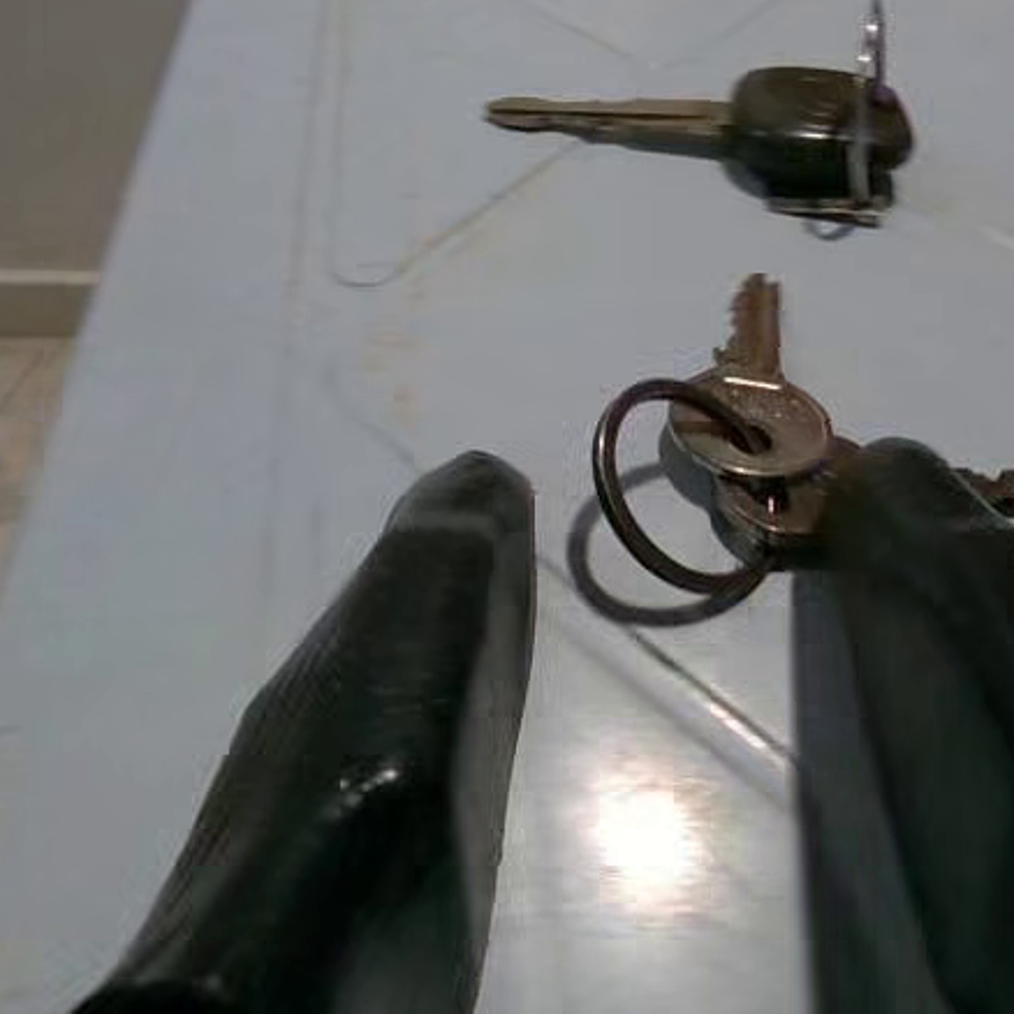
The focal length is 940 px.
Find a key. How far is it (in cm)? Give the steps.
Pixel: (746, 378)
Endpoints: (716, 362), (830, 425)
Span in pixels = √((830 − 716)² + (425 − 362)²) = 130 px
True span ≈ 1.8 cm
Depth = focal length × true span / span in pixels = 940 × 1.8 / 130 = 13.0 cm
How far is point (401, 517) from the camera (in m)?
0.092
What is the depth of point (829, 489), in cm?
11.2
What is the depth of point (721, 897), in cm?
8.7
